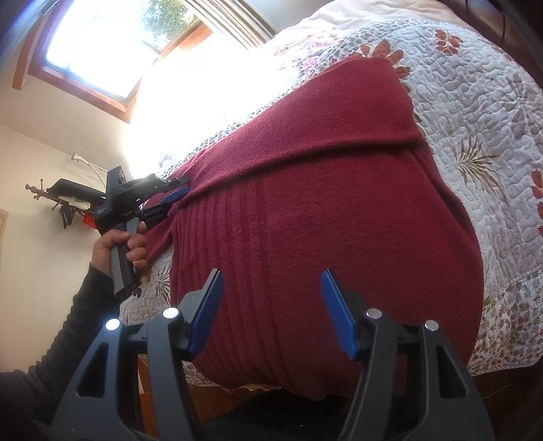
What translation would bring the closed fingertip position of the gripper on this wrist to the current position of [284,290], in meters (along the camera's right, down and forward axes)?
(0.011, 0.033, 0.074)

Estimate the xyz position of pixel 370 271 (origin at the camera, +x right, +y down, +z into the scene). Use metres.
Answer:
(0.090, 0.046, 0.174)

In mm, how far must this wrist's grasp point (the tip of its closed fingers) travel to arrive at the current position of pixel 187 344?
75

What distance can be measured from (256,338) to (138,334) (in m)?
0.17

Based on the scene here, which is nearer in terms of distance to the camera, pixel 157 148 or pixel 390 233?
pixel 390 233

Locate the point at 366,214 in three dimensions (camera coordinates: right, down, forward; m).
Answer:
(0.090, -0.008, 0.186)

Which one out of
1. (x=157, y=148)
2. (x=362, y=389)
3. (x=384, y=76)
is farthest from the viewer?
(x=157, y=148)

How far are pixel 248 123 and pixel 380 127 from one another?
20.9 centimetres

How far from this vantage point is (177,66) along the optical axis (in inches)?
52.96

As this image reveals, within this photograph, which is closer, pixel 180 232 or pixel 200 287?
pixel 200 287

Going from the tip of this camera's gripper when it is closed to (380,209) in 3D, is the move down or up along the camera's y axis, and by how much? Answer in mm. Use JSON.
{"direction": "up", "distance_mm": 49}

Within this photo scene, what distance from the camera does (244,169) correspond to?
258 mm

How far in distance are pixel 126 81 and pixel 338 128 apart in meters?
2.43

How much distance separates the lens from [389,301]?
161 millimetres

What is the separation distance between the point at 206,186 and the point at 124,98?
238.1 centimetres

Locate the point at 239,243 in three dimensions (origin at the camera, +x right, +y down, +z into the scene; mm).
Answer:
(-39, 25, 241)

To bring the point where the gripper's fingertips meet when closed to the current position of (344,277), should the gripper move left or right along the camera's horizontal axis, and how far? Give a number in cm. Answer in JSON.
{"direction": "right", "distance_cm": 6.6}

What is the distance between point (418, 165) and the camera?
183 millimetres

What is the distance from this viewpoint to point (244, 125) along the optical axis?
32.2cm

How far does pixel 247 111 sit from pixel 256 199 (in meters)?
0.62

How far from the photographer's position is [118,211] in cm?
25.5

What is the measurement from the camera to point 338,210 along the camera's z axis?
0.649 ft

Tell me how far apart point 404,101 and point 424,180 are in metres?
0.11

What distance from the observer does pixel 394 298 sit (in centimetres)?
16.0

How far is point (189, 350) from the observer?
6.0 centimetres

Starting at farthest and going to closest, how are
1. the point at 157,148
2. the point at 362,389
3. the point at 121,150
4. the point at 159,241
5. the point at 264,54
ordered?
the point at 121,150 > the point at 157,148 > the point at 264,54 > the point at 159,241 > the point at 362,389
